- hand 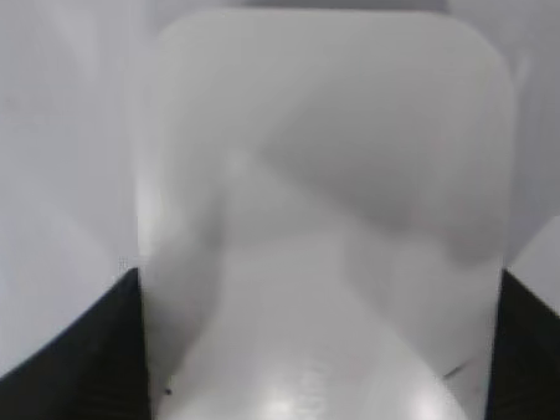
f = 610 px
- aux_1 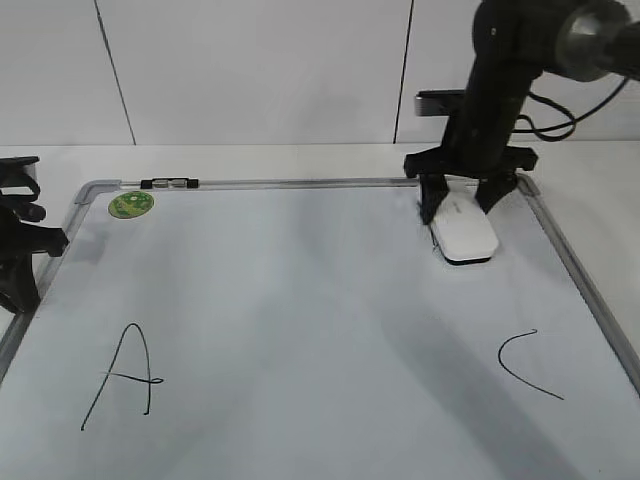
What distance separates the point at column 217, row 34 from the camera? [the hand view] 9.6 cm.
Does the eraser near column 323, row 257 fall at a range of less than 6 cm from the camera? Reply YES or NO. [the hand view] NO.
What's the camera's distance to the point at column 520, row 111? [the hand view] 11.0 cm.
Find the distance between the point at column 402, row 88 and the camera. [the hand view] 9.5 cm.
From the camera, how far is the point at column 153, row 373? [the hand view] 10.8 cm.
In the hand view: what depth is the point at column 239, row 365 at 11.1 cm.
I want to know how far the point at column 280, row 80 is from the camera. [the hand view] 9.6 cm.
